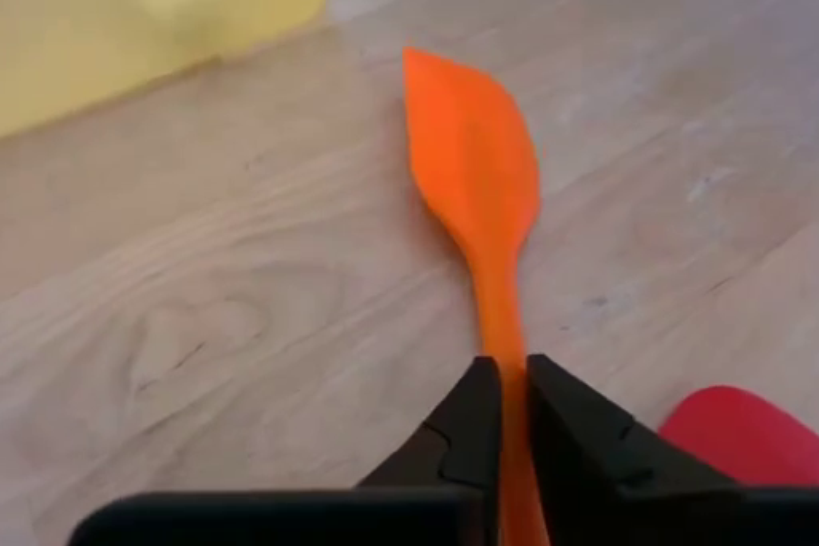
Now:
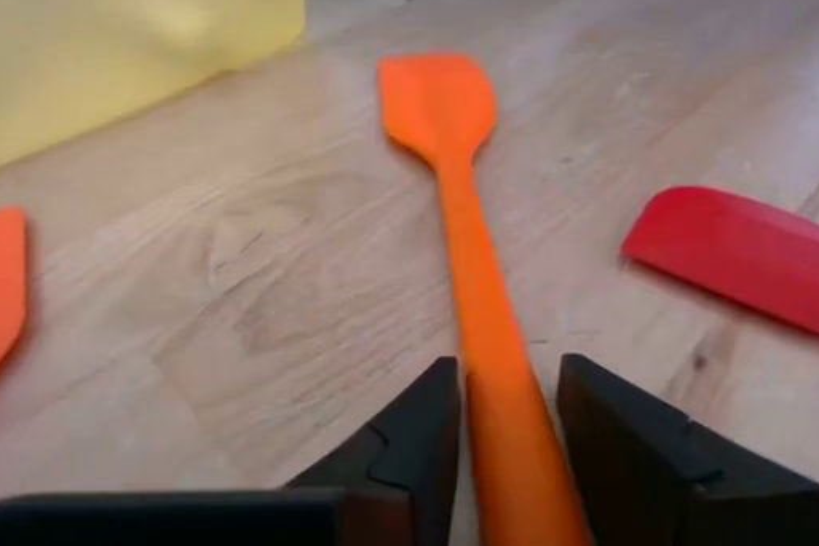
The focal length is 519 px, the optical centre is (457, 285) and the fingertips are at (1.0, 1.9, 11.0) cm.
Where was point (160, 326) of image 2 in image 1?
[53, 471]
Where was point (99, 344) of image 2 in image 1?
out of view
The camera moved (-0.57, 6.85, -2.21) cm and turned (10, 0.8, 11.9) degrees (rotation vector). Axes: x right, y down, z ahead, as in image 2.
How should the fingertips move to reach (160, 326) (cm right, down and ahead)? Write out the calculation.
In image 1: (53, 471)
Lens distortion: small
With the camera's turn undone = (53, 471) rotated by (-10, -0.8, -11.9) degrees = (62, 676)
Parallax in y = 676 - 326 = 350 px
Pixels from centre = 676 - 285 = 391 px
Depth = (focal length * move down - pixels from centre * move ahead) / parallax = (519 * 6.85 - 391 * (-2.21)) / 350 = (3555.15 - (-864.11)) / 350 = 4419.26 / 350 = 12.6 cm
Right of the camera = (x - centre x) * depth / focal length = (160 - 457) * 12.6 / 519 = -7.2 cm
Down from the camera = (y - centre y) * depth / focal length = (326 - 285) * 12.6 / 519 = 1.0 cm
From the fingertips = (right, down, depth) - fingertips = (-7.2, 1.0, 12.6) - (1.0, 1.9, 11.0) = (-8.2, -0.9, 1.6) cm
Between the fingers? no
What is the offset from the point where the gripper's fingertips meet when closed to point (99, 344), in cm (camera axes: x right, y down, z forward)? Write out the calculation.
In image 1: out of view, so can't triangulate
Depth by eye ~ 12.1 cm
Right of the camera ~ -8.5 cm
Down from the camera ~ 1.4 cm
From the fingertips = (right, down, depth) - fingertips = (-8.5, 1.4, 12.1) - (1.0, 1.9, 11.0) = (-9.5, -0.5, 1.1) cm
Between the fingers? no
